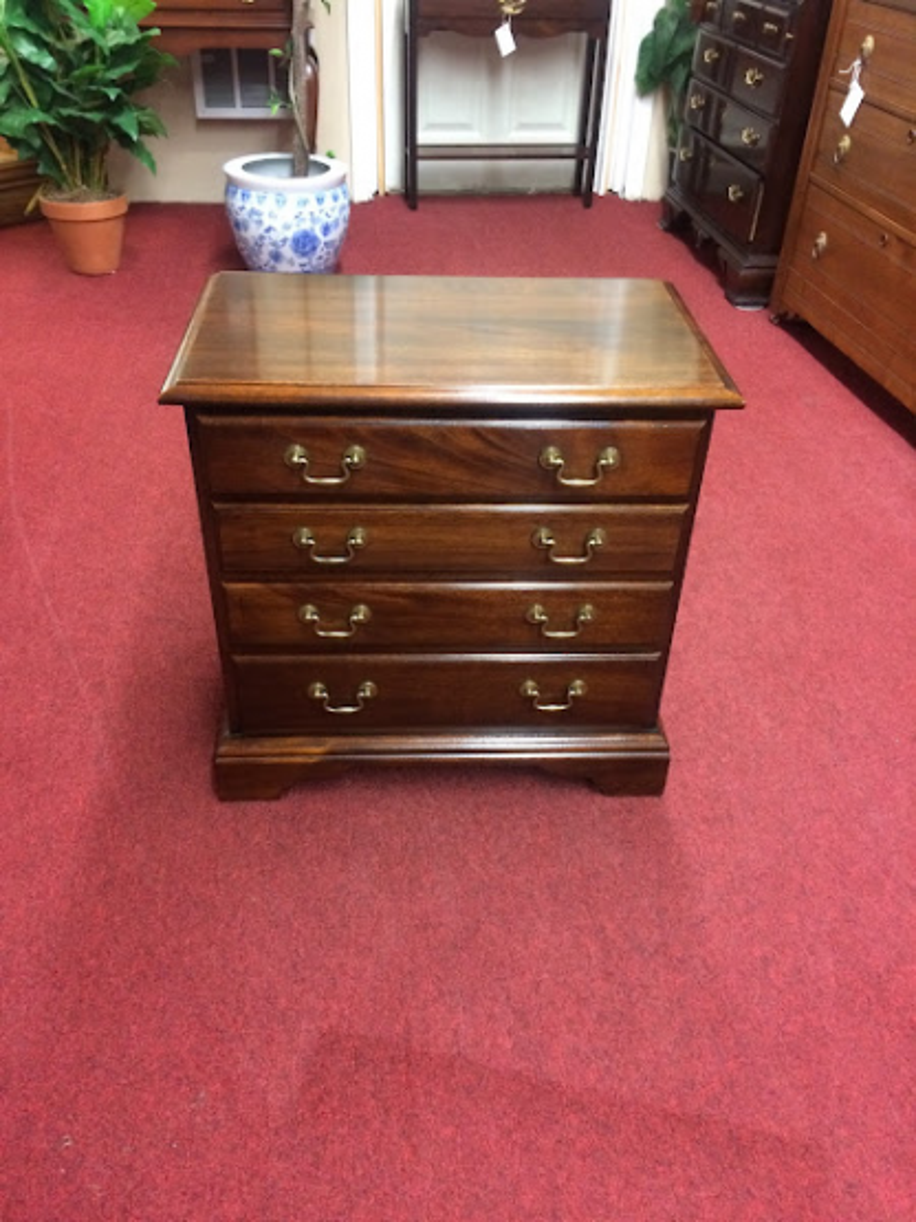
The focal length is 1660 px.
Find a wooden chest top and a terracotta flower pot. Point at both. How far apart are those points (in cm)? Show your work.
Wooden chest top: pixel (443, 346), depth ~ 226.1 cm
Terracotta flower pot: pixel (89, 232), depth ~ 430.6 cm
Offset in the image plane ~ 112.8 cm
Depth offset = 430.6 - 226.1 = 204.5 cm
Straight-line distance = sqrt(offset in the image plane**2 + depth offset**2) = sqrt(112.8**2 + 204.5**2) = 233.5 cm
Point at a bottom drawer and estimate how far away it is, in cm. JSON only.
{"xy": [445, 690], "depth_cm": 241.8}
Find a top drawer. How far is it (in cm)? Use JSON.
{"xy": [448, 461], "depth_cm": 220.2}
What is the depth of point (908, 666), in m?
2.833
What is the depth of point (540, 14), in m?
4.822
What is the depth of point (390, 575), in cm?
230.1
